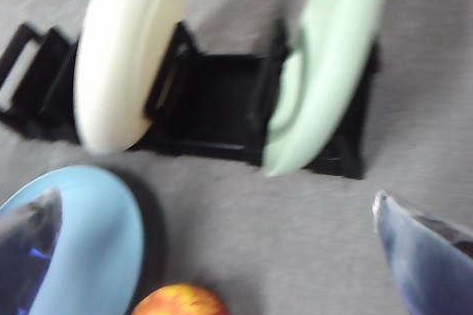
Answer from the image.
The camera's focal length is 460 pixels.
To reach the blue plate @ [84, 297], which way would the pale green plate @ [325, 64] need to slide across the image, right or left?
left
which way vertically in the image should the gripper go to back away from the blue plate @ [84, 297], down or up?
up
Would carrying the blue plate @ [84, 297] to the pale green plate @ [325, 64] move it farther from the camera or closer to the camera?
closer
